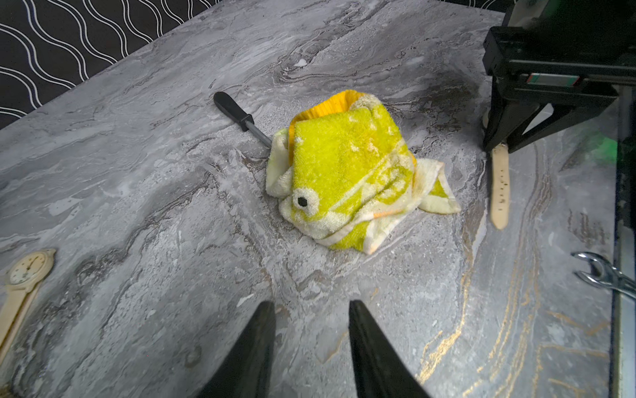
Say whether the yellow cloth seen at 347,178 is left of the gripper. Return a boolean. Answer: False
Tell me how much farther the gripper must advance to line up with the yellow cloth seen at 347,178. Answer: Approximately 97 mm.
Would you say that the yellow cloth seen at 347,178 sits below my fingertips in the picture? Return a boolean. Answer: False.
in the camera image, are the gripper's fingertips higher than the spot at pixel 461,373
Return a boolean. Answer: True.
